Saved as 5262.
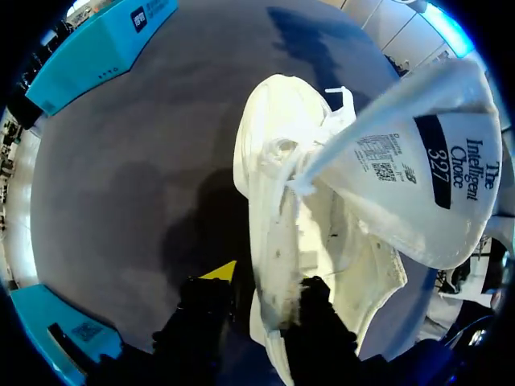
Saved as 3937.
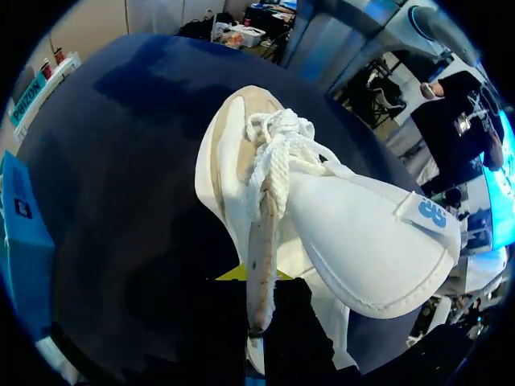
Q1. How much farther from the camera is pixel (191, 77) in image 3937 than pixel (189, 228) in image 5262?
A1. 13.1 cm

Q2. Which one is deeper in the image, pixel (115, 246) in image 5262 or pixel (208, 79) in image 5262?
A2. pixel (208, 79) in image 5262

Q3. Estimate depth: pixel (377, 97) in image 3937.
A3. 130.7 cm

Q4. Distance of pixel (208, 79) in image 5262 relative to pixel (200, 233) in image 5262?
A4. 19.3 cm

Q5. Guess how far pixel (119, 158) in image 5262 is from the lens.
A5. 15.3 cm

